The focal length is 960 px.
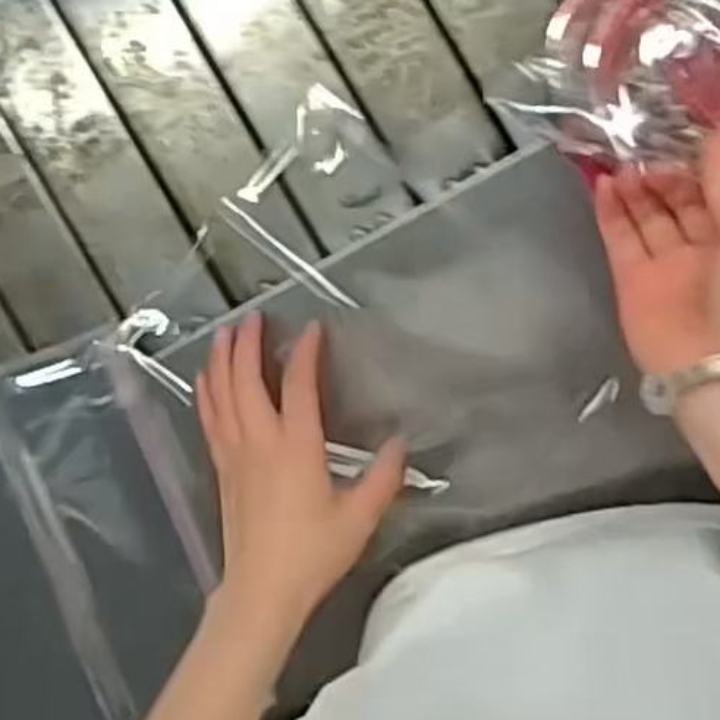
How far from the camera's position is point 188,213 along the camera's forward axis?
0.598 meters

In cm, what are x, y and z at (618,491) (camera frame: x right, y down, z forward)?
(15.0, 7.2, 59.5)

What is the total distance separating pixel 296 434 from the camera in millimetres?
536

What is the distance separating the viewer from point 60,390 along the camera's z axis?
0.616m

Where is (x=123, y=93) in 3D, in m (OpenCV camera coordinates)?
(-0.150, -0.170, 0.584)

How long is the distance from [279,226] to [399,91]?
111 millimetres

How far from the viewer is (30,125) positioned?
1.938 feet

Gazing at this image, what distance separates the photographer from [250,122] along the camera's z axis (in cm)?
58.5

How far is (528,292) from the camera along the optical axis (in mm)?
576

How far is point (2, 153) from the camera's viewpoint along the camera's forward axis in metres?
0.595

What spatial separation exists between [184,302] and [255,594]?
0.190m

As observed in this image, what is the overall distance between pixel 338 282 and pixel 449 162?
0.100 metres

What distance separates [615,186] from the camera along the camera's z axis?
0.422 meters

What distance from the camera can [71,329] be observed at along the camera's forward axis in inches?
24.51

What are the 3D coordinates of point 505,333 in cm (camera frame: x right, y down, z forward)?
(8.5, -1.9, 58.3)
